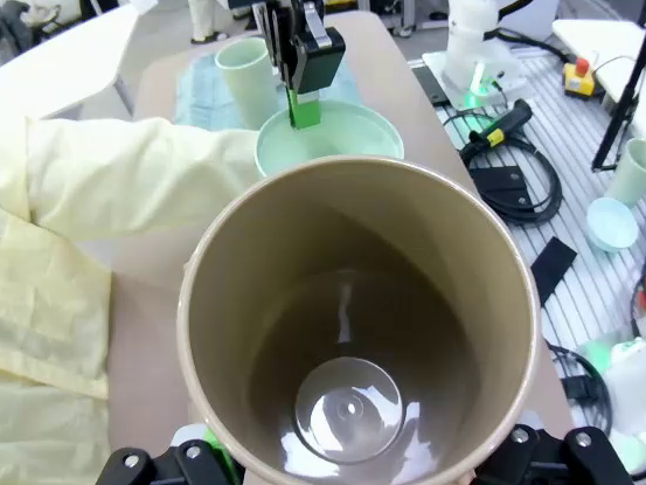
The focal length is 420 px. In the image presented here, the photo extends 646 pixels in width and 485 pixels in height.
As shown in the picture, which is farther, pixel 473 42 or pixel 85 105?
pixel 85 105

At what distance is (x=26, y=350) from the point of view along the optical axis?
39.1 cm

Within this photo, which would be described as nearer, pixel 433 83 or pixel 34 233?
pixel 34 233

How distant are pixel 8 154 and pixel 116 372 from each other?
0.328 metres

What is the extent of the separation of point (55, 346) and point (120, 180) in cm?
22.4

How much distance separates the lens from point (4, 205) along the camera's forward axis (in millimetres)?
381

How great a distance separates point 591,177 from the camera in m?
0.786

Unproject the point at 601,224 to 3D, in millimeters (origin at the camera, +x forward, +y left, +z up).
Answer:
(671, -517, 33)

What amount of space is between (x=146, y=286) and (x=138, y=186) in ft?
0.713

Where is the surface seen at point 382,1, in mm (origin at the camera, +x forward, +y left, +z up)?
(2271, -352, 1464)

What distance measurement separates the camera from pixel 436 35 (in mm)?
2414

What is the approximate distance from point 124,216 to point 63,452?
0.301m

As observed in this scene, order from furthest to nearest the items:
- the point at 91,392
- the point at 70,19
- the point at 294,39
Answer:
the point at 70,19 → the point at 91,392 → the point at 294,39

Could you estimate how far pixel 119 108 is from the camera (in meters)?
2.332

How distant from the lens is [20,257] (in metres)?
0.403

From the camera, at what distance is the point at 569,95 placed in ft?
3.041

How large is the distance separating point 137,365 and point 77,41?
122.5 cm

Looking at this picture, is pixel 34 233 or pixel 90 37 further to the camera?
pixel 90 37

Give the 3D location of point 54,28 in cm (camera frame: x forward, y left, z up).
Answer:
(311.1, 259.5, 204.5)

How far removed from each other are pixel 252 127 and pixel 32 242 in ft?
1.366

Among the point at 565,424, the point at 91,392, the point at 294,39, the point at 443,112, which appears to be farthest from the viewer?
the point at 443,112

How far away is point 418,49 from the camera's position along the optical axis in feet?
7.672

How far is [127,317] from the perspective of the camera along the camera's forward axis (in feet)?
1.897
